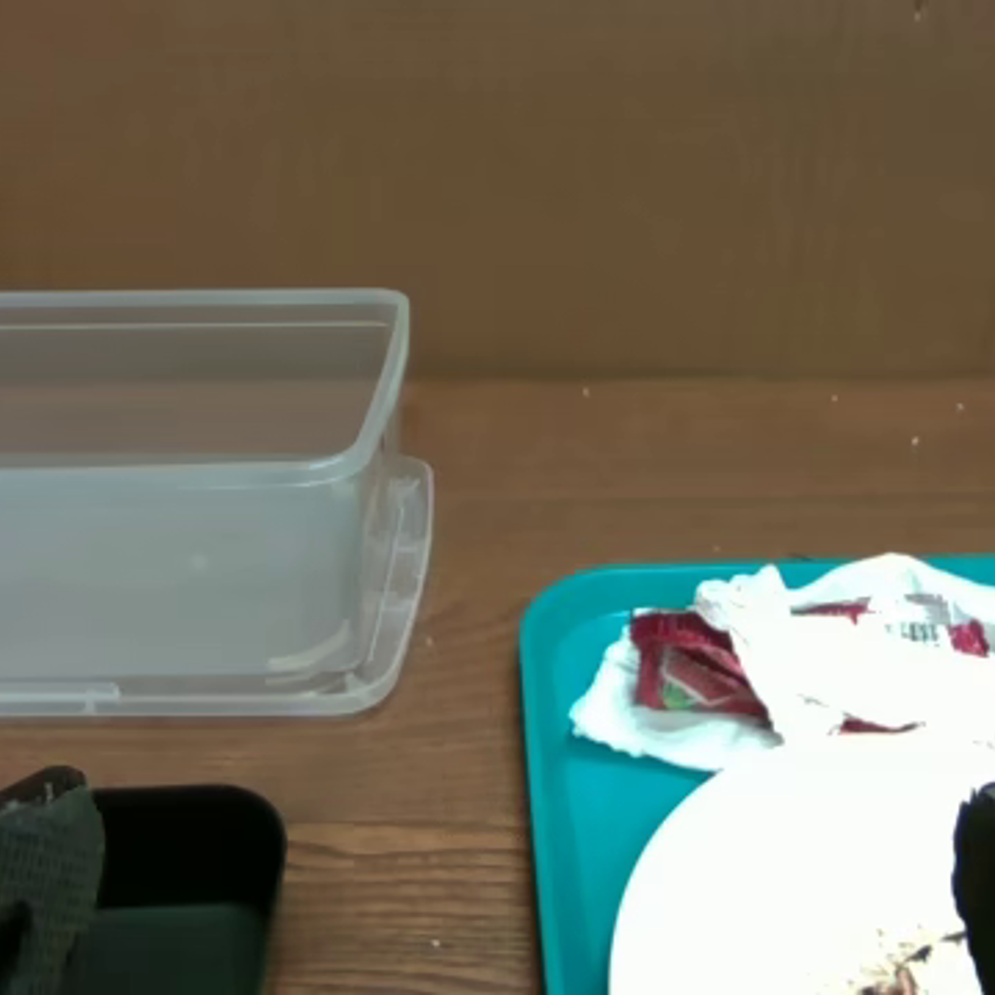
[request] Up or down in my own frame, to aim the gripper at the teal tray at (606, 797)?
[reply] Down
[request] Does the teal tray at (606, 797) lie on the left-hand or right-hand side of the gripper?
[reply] Right
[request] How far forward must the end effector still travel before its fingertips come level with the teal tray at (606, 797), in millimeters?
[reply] 156 mm
